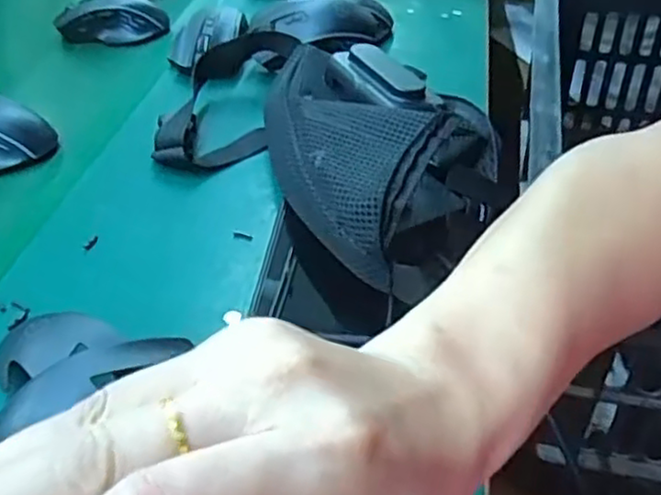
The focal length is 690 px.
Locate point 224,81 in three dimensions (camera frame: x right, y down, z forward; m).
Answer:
(-0.097, -0.152, 0.620)

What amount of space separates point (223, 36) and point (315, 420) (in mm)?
544

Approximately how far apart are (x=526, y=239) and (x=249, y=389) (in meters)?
0.139

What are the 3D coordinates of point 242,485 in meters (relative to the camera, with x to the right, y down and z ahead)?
(-0.017, 0.045, 0.131)

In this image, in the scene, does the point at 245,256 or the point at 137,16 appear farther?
the point at 137,16

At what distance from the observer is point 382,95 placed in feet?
1.558

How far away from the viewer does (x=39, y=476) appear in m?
0.140

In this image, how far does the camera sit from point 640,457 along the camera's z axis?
428 mm

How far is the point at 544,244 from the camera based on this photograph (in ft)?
0.824

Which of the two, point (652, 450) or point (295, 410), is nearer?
point (295, 410)

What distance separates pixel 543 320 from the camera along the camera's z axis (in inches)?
8.88

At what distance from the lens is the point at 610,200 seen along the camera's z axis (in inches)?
10.71

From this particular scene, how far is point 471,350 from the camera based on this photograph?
0.211 m

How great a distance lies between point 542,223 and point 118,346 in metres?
0.213

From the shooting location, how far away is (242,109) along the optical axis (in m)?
0.591

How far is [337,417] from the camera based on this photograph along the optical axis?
0.145m

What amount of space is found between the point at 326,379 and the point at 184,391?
0.032 meters

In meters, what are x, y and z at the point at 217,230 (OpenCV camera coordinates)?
(-0.077, -0.012, 0.466)

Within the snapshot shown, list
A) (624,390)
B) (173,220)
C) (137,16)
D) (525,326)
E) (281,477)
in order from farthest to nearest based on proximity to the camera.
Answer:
(137,16)
(173,220)
(624,390)
(525,326)
(281,477)

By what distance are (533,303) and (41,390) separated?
0.233 meters

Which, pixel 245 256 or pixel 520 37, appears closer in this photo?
pixel 245 256

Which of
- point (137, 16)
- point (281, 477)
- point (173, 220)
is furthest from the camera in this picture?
point (137, 16)

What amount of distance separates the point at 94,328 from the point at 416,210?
191mm
